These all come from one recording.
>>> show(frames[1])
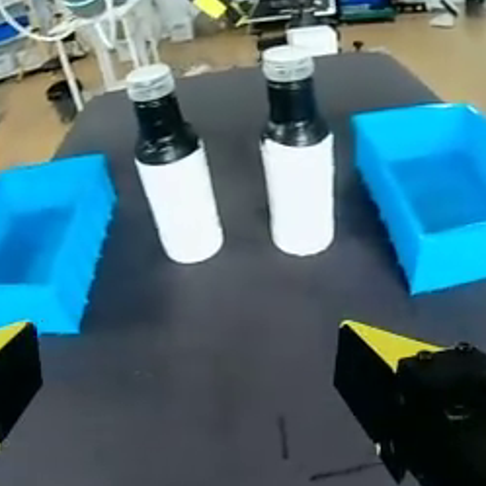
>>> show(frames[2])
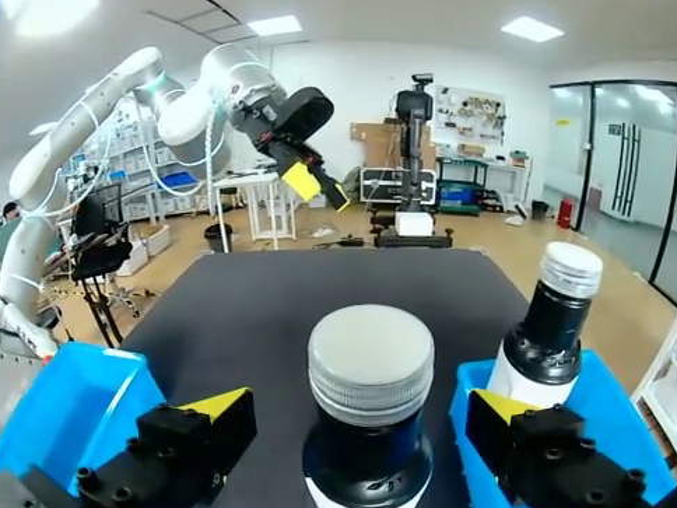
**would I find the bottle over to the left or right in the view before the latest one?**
left

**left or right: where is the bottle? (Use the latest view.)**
right

